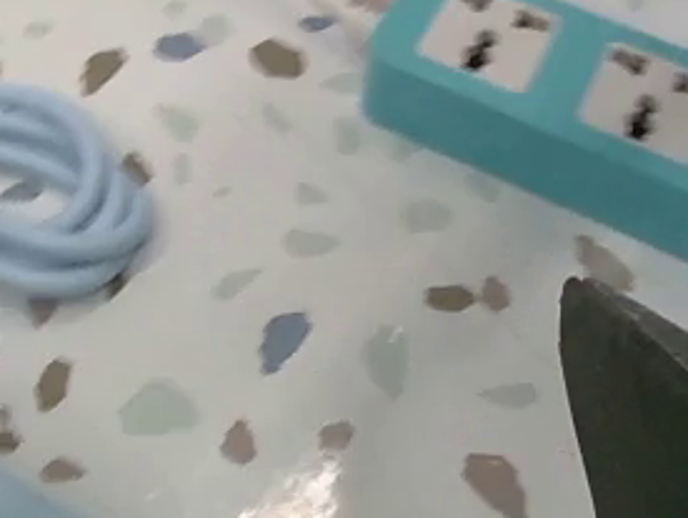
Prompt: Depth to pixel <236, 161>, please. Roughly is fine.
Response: roughly 0.29 metres

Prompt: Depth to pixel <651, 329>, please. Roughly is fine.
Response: roughly 0.12 metres

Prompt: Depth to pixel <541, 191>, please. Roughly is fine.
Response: roughly 0.29 metres

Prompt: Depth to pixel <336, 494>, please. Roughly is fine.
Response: roughly 0.25 metres

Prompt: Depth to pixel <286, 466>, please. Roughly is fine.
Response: roughly 0.25 metres

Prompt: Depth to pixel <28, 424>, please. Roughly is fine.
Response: roughly 0.25 metres

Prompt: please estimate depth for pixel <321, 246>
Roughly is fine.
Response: roughly 0.28 metres

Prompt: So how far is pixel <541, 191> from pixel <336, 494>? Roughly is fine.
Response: roughly 0.11 metres

